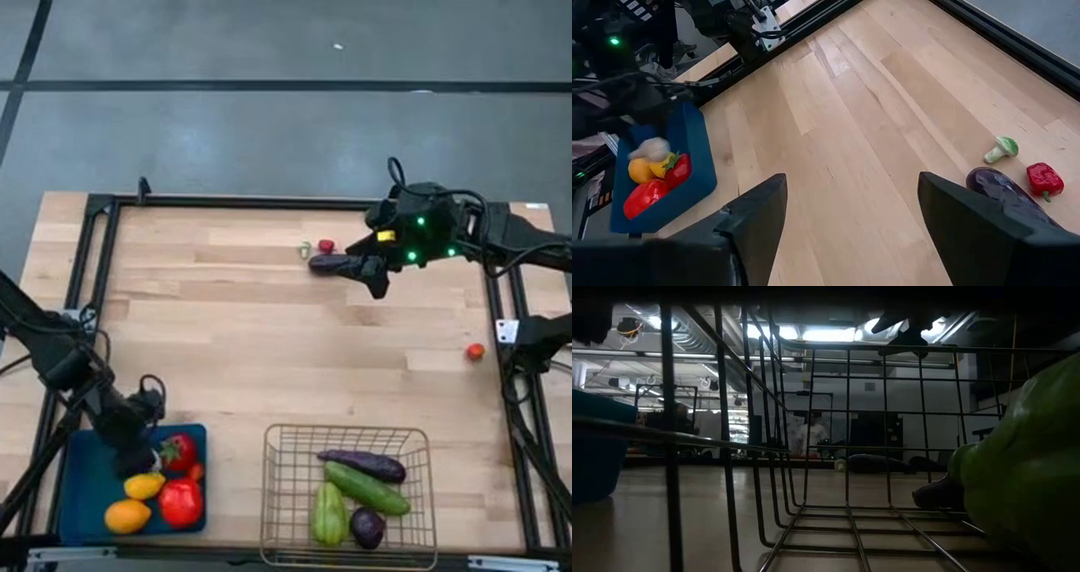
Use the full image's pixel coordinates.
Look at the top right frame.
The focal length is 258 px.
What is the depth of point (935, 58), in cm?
42.3
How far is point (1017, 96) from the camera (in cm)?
34.0
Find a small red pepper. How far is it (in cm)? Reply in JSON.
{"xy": [1044, 178], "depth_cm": 26.6}
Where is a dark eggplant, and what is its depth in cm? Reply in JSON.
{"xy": [1005, 195], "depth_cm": 26.1}
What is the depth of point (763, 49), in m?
0.58
